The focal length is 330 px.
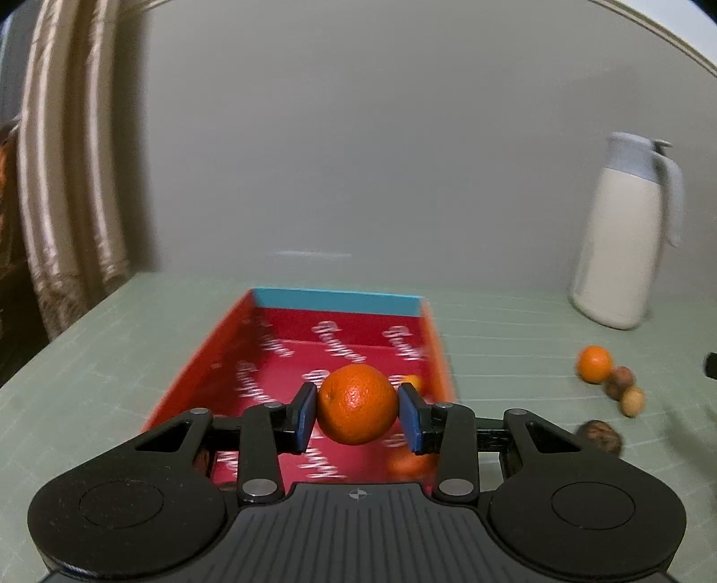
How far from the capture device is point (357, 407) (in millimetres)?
124

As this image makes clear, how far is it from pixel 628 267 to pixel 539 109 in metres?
0.255

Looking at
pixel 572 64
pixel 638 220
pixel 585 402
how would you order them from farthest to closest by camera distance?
pixel 572 64 > pixel 638 220 > pixel 585 402

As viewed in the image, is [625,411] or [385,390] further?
[625,411]

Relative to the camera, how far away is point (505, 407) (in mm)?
250

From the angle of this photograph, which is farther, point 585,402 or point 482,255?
point 482,255

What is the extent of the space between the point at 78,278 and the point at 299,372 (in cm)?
47.4

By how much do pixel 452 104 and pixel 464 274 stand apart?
257 mm

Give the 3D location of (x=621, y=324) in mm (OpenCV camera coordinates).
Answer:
(360, 19, 352)

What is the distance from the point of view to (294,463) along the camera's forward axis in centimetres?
19.7

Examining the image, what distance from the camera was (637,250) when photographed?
1.006ft

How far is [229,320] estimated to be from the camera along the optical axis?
25.8 centimetres

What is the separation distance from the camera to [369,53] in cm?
36.4

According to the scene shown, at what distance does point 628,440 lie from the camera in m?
0.198

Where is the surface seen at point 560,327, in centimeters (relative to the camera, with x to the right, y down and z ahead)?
(25.8, 2.2, 37.1)

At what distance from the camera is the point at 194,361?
20.3 cm

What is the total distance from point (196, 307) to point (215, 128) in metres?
0.285

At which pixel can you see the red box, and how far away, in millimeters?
(314, 341), 323 millimeters
